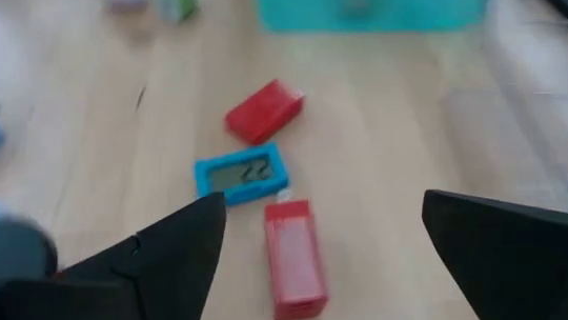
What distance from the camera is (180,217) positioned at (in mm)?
87

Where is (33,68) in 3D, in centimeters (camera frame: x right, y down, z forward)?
(-23.7, -8.6, 32.7)

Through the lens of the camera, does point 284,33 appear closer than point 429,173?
No

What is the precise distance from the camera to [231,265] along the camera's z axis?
0.22 m

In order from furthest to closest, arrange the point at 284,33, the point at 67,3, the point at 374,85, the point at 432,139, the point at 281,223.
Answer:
1. the point at 67,3
2. the point at 284,33
3. the point at 374,85
4. the point at 432,139
5. the point at 281,223

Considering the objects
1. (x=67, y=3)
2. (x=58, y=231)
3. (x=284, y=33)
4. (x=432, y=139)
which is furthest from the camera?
(x=67, y=3)

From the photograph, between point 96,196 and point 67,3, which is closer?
point 96,196

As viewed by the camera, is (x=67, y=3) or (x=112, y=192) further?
(x=67, y=3)

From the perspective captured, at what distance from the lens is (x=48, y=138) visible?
0.28 meters

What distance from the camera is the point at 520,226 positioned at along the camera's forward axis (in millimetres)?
68

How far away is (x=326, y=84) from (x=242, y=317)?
21.1 centimetres

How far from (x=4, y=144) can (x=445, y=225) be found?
0.32 m

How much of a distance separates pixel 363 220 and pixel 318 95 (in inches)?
5.01

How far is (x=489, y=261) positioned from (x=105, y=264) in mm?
80

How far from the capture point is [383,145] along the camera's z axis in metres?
0.28

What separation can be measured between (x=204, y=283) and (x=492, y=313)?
6.9cm

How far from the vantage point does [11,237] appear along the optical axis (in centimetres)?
12.7

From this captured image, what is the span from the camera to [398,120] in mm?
295

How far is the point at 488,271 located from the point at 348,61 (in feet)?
0.96

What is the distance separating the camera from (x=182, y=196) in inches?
9.85

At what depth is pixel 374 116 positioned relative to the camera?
0.979 feet

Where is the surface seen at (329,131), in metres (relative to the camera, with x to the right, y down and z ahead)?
(0.039, -0.025, 0.288)

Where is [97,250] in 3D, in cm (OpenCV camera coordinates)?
(-12.1, 5.8, 22.7)
